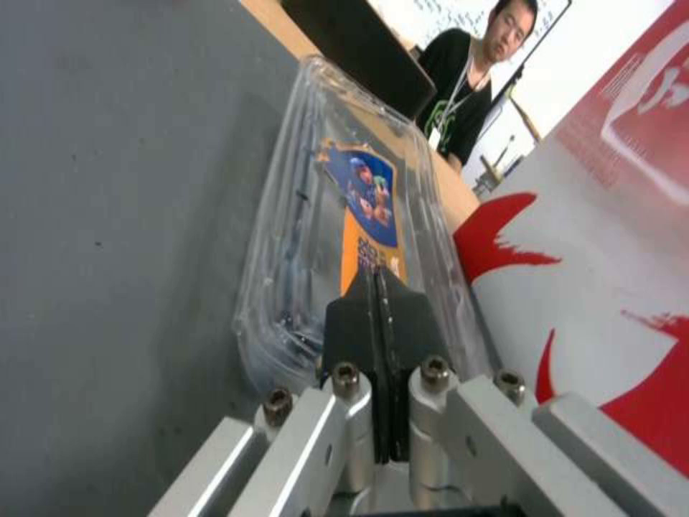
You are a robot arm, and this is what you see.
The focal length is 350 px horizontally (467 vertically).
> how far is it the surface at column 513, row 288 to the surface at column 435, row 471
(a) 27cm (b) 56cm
a
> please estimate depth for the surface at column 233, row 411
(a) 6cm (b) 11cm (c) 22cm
b
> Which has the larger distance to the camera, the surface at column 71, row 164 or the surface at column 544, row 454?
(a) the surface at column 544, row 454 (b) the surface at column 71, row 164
b
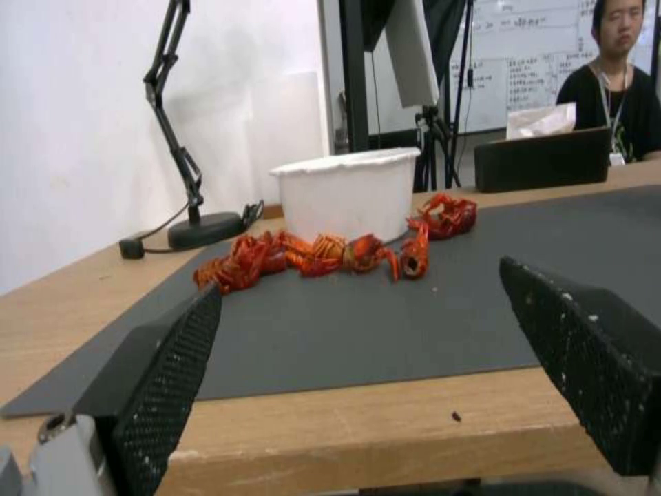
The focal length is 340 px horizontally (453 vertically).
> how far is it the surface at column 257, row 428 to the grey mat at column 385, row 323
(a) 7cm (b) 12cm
b
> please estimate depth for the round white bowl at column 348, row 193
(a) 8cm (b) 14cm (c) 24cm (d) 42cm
d
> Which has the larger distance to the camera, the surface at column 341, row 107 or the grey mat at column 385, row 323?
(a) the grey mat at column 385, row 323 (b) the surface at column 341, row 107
b
